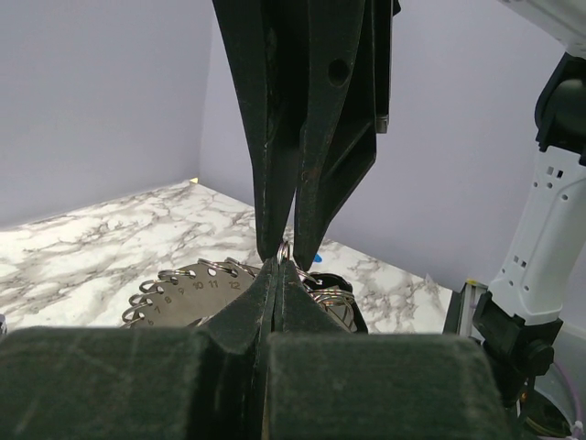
Query: How much deeper does the surface at (107, 267) sit in the image than the surface at (324, 139)?
Result: About 16.9 inches
Query: From the camera, how far is the surface at (146, 28)?
Result: About 27.9 inches
Query: Range to the surface at (414, 172)?
Result: About 29.5 inches
Query: How far does the surface at (263, 164) lie from the point of view of this shot?
Result: About 5.9 inches
Query: Find the depth of the surface at (505, 104).
Result: About 25.2 inches
Query: Measure how far the surface at (107, 267) and the surface at (505, 104) are from each other.
Result: About 29.2 inches
